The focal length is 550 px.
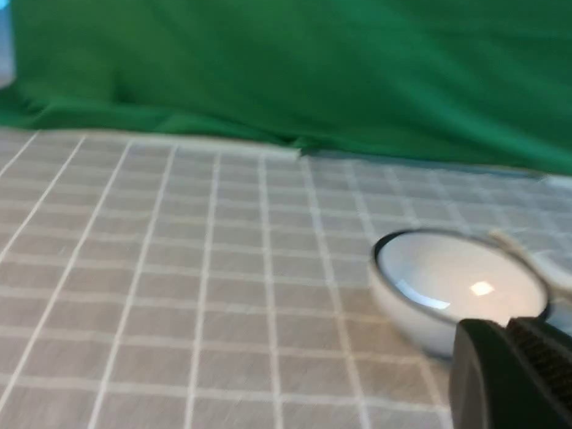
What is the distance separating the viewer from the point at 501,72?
0.64 m

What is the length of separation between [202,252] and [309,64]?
29.1cm

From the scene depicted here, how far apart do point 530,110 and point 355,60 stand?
8.66 inches

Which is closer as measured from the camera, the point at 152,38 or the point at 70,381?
the point at 70,381

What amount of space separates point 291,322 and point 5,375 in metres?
0.17

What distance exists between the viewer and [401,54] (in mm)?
628

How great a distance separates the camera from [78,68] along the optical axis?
62.9 cm

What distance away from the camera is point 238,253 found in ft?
1.47

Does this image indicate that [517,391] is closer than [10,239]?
Yes

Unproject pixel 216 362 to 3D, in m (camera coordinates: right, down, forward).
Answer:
(-0.042, 0.090, 0.335)

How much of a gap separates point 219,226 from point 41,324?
0.17 meters

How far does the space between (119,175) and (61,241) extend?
0.13m

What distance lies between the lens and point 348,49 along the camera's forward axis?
62.3 cm

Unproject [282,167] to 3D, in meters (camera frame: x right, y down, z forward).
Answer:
(-0.003, -0.052, 0.608)

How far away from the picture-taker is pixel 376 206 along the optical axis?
1.810 feet

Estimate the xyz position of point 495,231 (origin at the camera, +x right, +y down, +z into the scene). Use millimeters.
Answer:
(200, 16, 532)

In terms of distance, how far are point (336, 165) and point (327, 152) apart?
0.04 meters

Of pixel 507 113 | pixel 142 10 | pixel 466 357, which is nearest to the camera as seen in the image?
pixel 466 357

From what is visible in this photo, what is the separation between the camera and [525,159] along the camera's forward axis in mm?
681

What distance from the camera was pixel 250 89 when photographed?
2.104ft

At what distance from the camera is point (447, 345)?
32.8 centimetres

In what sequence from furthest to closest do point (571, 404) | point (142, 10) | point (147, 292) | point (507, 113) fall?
point (507, 113)
point (142, 10)
point (147, 292)
point (571, 404)

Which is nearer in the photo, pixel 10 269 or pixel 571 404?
pixel 571 404
